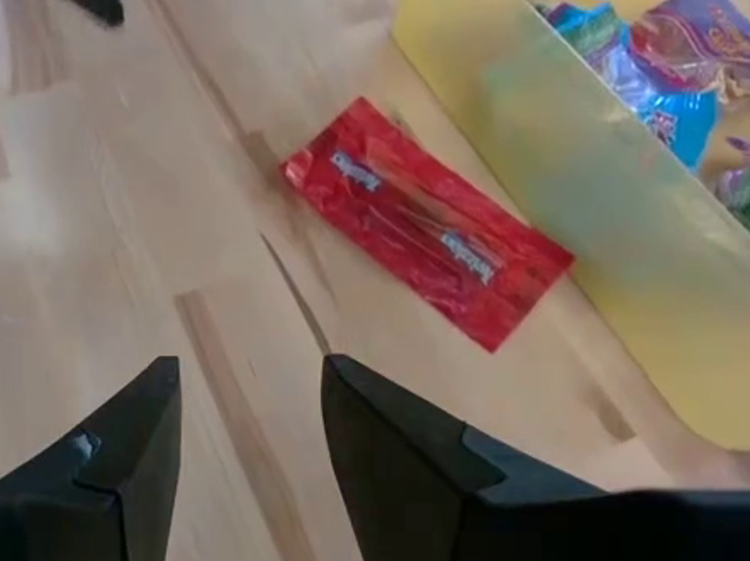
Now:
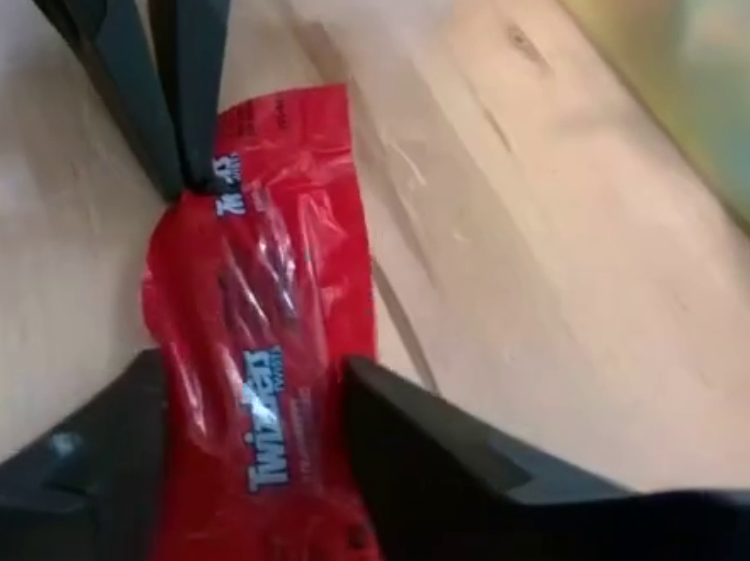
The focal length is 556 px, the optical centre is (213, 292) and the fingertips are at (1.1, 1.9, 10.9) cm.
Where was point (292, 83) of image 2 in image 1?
[245, 179]
